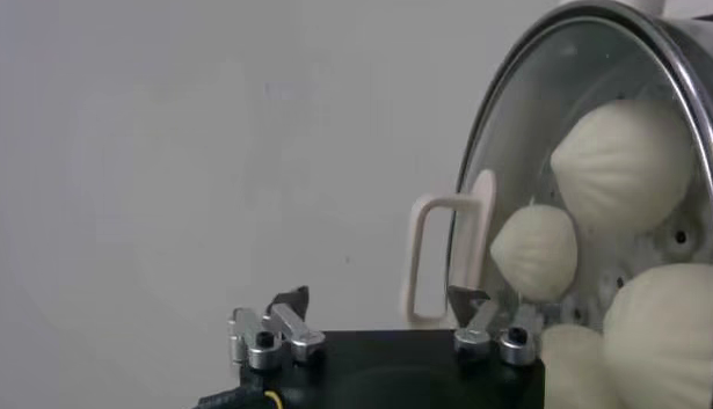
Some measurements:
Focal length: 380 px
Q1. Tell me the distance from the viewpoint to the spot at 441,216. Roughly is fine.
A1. approximately 54 centimeters

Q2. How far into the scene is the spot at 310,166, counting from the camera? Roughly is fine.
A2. approximately 53 centimeters

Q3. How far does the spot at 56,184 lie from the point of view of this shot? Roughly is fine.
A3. approximately 52 centimeters

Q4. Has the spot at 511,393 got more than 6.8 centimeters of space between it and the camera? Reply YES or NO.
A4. YES

